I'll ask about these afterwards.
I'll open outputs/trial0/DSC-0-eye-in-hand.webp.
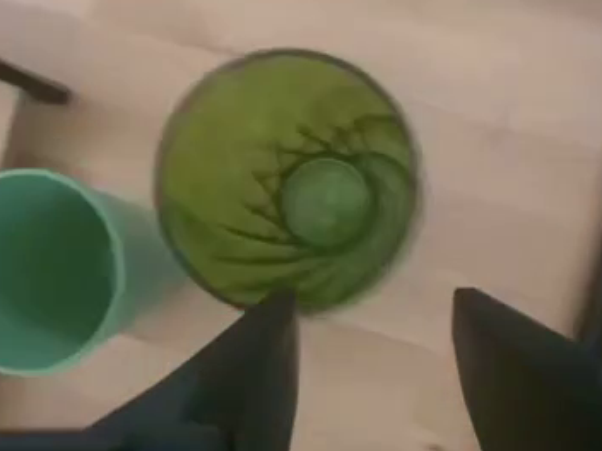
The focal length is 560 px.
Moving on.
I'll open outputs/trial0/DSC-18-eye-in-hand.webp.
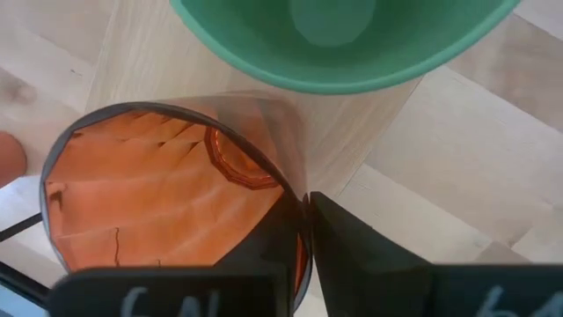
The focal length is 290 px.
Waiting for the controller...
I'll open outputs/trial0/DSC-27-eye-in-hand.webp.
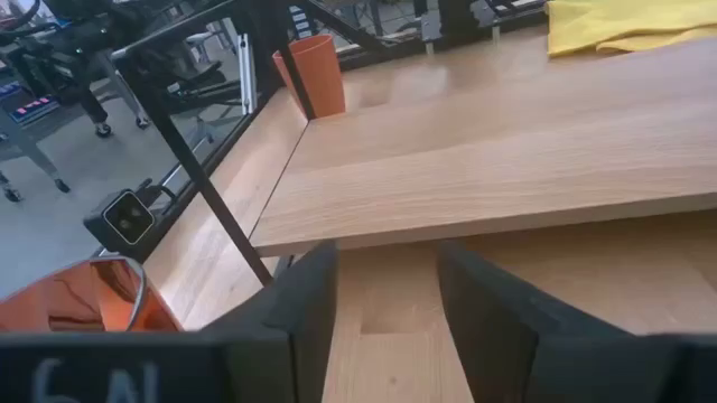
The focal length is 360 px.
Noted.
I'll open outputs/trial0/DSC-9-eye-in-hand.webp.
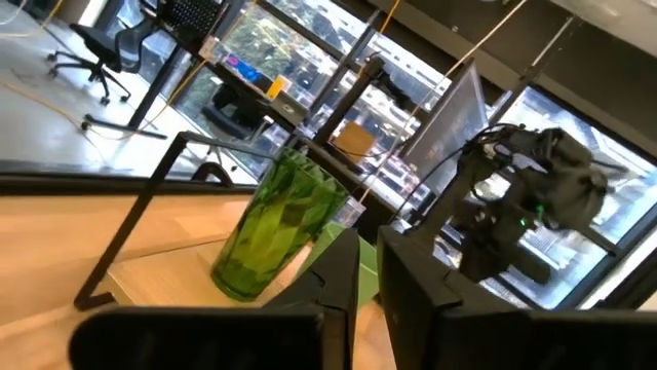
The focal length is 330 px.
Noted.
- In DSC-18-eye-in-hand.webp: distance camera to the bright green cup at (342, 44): 17.4 centimetres
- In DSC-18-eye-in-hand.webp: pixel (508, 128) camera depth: 21.0 centimetres
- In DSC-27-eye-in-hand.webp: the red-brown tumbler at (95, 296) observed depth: 16.0 centimetres
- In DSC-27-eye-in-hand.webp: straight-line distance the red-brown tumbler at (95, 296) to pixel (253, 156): 33.3 centimetres
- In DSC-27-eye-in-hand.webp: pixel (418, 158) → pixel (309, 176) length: 8.9 centimetres
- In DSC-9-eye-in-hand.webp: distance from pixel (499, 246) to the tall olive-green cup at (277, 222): 32.8 centimetres
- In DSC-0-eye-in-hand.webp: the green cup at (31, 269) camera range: 29.6 centimetres
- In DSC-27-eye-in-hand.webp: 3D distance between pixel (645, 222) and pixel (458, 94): 18.9 centimetres
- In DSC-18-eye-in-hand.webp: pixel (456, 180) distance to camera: 22.7 centimetres
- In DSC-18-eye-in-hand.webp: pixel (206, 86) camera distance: 19.4 centimetres
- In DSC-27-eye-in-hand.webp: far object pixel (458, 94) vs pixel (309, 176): pixel (458, 94)
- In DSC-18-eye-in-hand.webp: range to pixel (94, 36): 24.2 centimetres
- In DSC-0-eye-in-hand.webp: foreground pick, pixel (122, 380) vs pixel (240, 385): pixel (240, 385)
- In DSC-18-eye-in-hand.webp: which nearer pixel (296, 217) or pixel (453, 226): pixel (296, 217)
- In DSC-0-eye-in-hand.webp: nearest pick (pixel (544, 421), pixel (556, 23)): pixel (544, 421)
